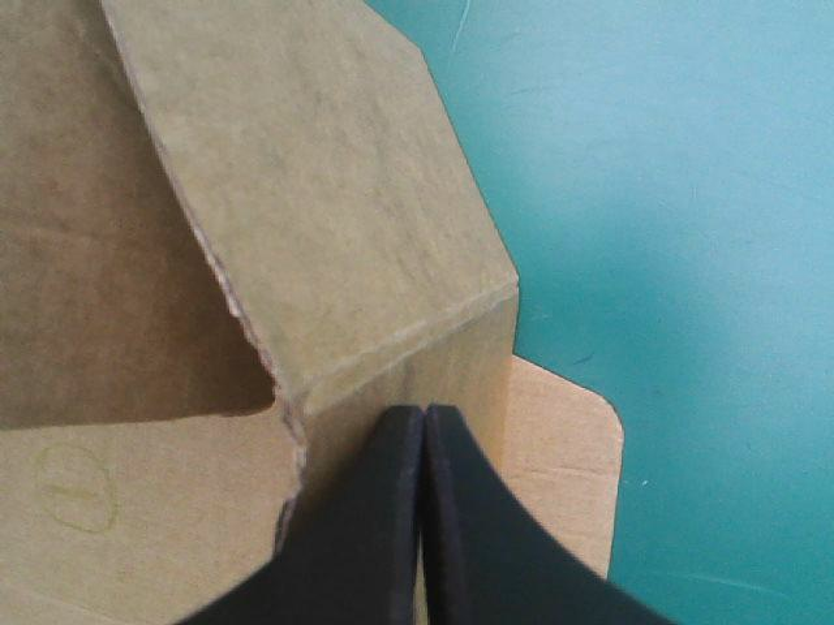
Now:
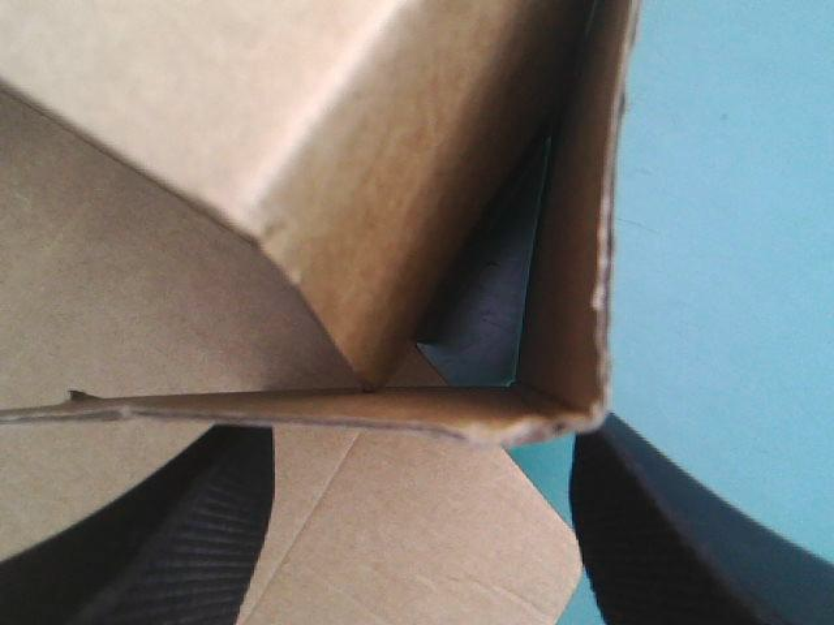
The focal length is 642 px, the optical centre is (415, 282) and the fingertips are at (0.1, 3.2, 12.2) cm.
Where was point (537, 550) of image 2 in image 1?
[571, 424]
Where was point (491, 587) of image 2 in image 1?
[550, 471]
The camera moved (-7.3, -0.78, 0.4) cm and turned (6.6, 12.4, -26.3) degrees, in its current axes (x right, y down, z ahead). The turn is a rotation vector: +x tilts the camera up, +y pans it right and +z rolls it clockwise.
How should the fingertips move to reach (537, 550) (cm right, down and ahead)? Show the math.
In image 1: (571, 424)
Lens distortion: small
Without the rotation = (571, 424) rotated by (-6.6, -12.4, 26.3) degrees = (340, 523)
Parallax in x = 340 - 537 = -197 px
Pixels from centre = 340 - 415 = -75 px
Depth = (focal length × move right - pixels from centre × move ahead) / parallax = (642 × (-7.3) - (-75) × 0.4) / (-197) = (-4686.6 - (-30)) / (-197) = -4656.6 / (-197) = 23.6 cm
Right of the camera = (x - centre x) × depth / focal length = (537 - 415) × 23.6 / 642 = 4.5 cm
Down from the camera = (y - centre y) × depth / focal length = (550 - 282) × 23.6 / 642 = 9.9 cm
From the fingertips = (right, down, depth) - fingertips = (4.5, 9.9, 23.6) - (0.1, 3.2, 12.2) = (4.4, 6.7, 11.4) cm
Is that point where the fingertips would close? no
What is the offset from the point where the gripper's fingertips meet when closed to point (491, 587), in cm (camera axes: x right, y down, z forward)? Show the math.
In image 1: (550, 471)
Lens distortion: small
Without the rotation = (550, 471) rotated by (-6.6, -12.4, 26.3) degrees = (299, 561)
Parallax in x = 299 - 491 = -192 px
Pixels from centre = 299 - 415 = -116 px
Depth = (focal length × move right - pixels from centre × move ahead) / parallax = (642 × (-7.3) - (-116) × 0.4) / (-192) = (-4686.6 - (-46.4)) / (-192) = -4640.2 / (-192) = 24.2 cm
Right of the camera = (x - centre x) × depth / focal length = (491 - 415) × 24.2 / 642 = 2.9 cm
Down from the camera = (y - centre y) × depth / focal length = (587 - 282) × 24.2 / 642 = 11.5 cm
From the fingertips = (right, down, depth) - fingertips = (2.9, 11.5, 24.2) - (0.1, 3.2, 12.2) = (2.8, 8.3, 12.0) cm
Is that point where the fingertips would close? no
